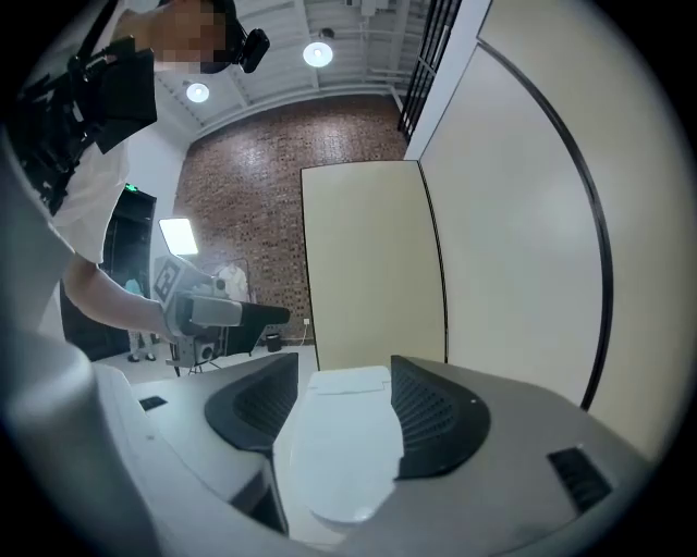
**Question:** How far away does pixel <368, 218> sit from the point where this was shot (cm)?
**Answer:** The depth of pixel <368, 218> is 101.3 cm.

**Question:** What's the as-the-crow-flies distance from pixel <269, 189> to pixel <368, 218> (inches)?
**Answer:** As the crow flies, pixel <269, 189> to pixel <368, 218> is 98.6 in.

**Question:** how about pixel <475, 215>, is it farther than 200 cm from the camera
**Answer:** No

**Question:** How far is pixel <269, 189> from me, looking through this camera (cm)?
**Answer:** In this image, the depth of pixel <269, 189> is roughly 261.8 cm.

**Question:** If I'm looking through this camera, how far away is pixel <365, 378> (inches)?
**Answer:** The distance from the camera to pixel <365, 378> is 27.6 in.

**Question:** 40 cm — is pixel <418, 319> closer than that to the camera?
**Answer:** No

